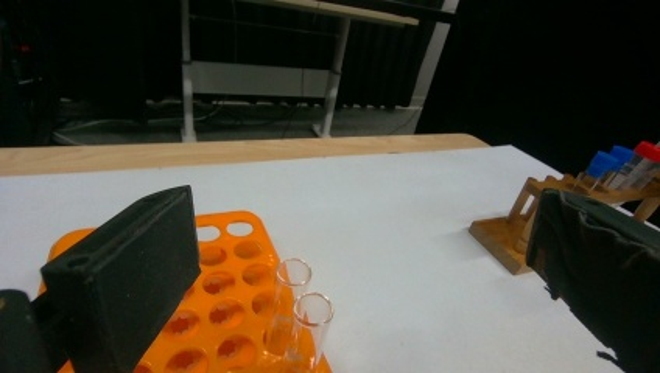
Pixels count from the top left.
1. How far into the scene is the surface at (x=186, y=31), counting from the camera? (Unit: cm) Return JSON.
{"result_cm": 141}
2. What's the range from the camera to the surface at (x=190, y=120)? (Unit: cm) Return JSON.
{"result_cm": 162}
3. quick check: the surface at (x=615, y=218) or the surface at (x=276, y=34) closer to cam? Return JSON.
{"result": "surface at (x=615, y=218)"}
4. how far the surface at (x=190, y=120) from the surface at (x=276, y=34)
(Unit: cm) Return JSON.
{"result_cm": 70}
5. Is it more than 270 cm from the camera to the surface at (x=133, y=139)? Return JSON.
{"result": false}
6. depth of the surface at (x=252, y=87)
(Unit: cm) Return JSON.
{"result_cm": 172}
